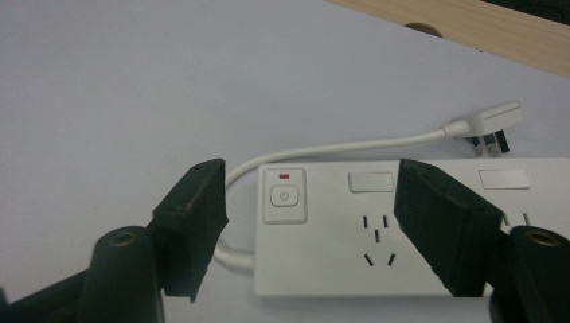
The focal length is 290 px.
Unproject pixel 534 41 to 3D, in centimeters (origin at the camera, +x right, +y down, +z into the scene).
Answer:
(24.6, -11.8, 28.6)

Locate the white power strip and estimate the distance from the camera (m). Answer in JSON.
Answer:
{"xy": [375, 228], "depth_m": 0.184}

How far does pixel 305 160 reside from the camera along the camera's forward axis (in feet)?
0.747

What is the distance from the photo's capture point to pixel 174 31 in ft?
0.965

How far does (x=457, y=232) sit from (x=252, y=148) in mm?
182

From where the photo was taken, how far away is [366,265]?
17.6 cm

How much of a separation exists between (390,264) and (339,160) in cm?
8.4

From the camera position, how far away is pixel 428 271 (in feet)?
0.568

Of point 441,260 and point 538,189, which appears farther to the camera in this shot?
point 538,189

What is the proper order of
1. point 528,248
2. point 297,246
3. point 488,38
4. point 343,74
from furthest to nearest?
point 488,38, point 343,74, point 297,246, point 528,248

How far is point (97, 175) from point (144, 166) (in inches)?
1.52

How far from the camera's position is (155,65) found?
10.93 inches

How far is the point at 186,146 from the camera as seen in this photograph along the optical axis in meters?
0.242

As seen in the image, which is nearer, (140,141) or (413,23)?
(140,141)

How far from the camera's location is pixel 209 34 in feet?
0.952

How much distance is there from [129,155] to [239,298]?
145mm

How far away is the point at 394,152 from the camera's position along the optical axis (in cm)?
22.9

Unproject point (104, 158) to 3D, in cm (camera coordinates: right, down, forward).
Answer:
(-14.9, -0.2, 24.1)
